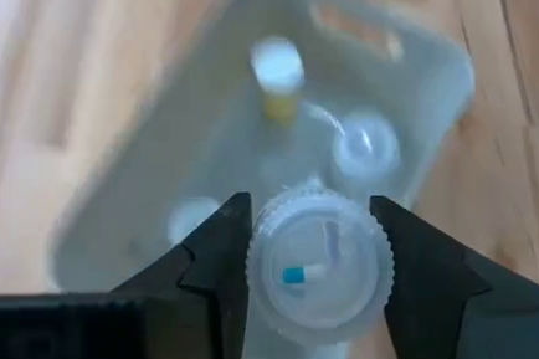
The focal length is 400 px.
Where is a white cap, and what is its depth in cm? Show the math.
Position in the image: (278, 67)
Edges: (255, 74), (301, 58)
Span in the image = sqrt((301 - 255)^2 + (74 - 58)^2) = 49 px
Actual span ≈ 2.7 cm
Depth = focal length * actual span / span in the image = 400 * 2.7 / 49 = 22.0 cm
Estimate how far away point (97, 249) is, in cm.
19.2
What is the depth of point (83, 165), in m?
0.270
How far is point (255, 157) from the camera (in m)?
0.266
